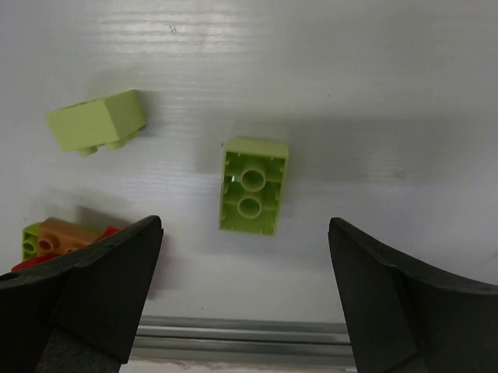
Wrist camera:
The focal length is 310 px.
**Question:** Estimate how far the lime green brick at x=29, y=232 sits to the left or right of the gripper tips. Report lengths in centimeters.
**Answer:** left 13.2

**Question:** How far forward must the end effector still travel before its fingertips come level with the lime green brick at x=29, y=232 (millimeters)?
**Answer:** 13

